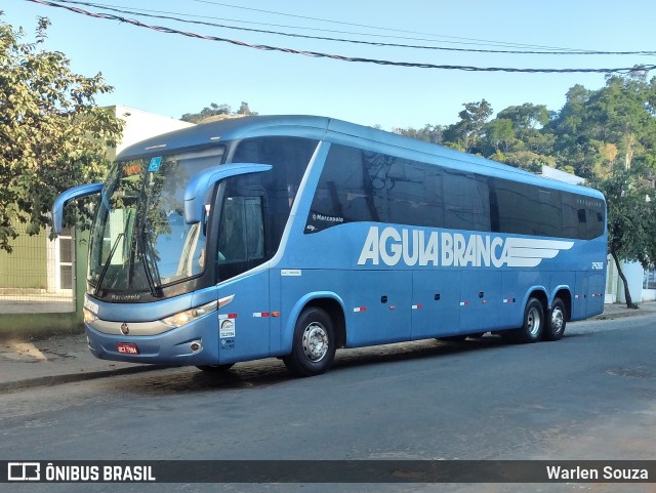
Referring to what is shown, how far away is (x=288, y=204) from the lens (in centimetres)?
994

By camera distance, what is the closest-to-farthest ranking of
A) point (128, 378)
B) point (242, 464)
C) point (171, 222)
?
1. point (242, 464)
2. point (171, 222)
3. point (128, 378)

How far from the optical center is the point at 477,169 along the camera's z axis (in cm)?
1432

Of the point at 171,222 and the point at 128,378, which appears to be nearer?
the point at 171,222

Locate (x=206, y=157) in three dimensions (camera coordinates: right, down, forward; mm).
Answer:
(-1680, -1234, 9391)

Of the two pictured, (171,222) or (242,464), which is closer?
(242,464)

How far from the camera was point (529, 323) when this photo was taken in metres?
16.1

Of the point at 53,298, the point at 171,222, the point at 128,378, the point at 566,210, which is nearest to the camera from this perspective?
the point at 171,222

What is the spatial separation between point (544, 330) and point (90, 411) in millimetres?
11784

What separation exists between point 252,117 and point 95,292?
132 inches

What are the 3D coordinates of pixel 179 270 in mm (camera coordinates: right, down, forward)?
(-1933, 308, 8859)

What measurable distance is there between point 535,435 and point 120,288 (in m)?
5.59

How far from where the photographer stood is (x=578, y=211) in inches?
701

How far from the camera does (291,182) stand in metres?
10.0

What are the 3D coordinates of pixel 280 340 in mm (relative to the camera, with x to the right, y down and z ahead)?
(-682, 1350, 9719)

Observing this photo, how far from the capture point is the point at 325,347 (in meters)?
10.6

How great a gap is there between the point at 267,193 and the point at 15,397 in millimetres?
4425

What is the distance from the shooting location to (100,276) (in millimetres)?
9484

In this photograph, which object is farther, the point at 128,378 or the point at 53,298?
the point at 53,298

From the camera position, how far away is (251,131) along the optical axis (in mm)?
9547

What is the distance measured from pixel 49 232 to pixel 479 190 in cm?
902

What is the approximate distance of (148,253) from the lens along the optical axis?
9.05 metres

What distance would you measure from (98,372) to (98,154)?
469cm
